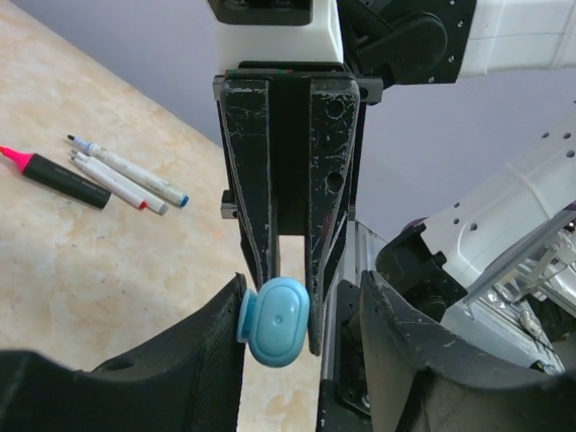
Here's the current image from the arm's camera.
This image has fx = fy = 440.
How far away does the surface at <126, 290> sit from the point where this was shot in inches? 15 inches.
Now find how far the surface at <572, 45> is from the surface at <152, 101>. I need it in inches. 21 inches.
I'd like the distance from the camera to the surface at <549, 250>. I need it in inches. 33 inches.
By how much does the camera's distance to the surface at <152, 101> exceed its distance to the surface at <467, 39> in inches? 15 inches.
